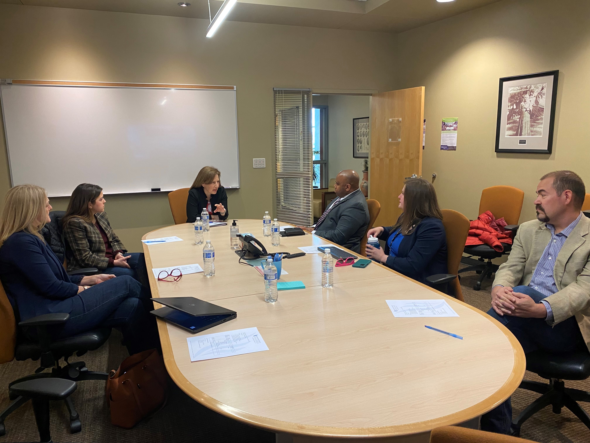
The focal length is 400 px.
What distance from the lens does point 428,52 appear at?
5.16 meters

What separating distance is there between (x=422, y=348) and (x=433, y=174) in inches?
168

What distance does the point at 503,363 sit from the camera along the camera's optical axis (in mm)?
1320

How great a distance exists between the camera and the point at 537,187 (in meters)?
2.16

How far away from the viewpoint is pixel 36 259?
2.01m

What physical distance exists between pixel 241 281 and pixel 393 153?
151 inches

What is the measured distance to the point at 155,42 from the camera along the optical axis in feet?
14.9

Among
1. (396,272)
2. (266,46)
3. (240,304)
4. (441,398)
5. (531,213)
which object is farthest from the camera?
(266,46)

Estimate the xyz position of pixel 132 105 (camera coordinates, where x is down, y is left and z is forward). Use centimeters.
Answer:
(-131, 182, 454)

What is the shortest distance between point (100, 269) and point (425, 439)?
9.00 feet

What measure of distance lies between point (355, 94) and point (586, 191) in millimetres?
3023

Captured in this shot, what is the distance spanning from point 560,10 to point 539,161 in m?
1.36

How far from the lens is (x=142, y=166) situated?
4.69m

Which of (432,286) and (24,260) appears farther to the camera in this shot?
(432,286)

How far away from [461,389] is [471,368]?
0.14 meters

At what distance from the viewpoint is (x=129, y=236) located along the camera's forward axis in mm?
4738

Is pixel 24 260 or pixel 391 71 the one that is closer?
pixel 24 260

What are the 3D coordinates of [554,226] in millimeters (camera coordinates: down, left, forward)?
(25, -1330, 2070)

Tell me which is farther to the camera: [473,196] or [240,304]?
[473,196]

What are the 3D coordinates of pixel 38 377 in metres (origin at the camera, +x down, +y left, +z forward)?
(0.85, 1.39, 2.20)

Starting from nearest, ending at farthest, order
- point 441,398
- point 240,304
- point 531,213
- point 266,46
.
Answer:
point 441,398
point 240,304
point 531,213
point 266,46

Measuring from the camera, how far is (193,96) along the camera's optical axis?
4.76 meters

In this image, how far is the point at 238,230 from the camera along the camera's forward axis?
3.32m
